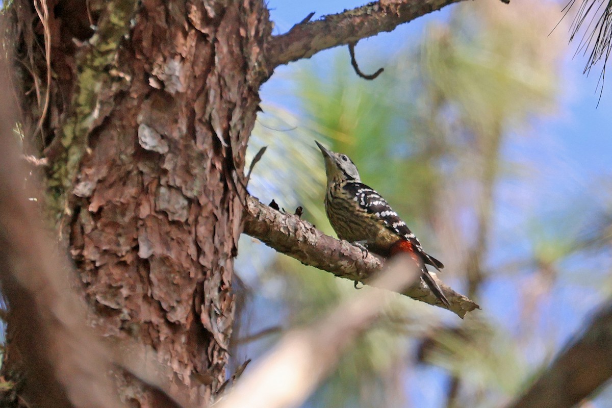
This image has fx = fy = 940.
distance camera the tree branch seen at (x=332, y=253)
A: 60.2cm
B: 35.6cm
=> A
How far apart are the tree branch seen at (x=332, y=253) and the curved twig seen at (x=357, y=67) in real space, point to point?
A: 32.3cm
B: 11.9cm
C: 19.6cm
=> B
How distant is the woodpecker seen at (x=371, y=218) from the spot at (x=125, y=274)?
A: 134.4cm
B: 33.3cm
C: 66.9cm
D: 16.6cm
=> B
what depth is the spot at (x=58, y=107) at
A: 49.3cm
B: 75.7cm
=> A
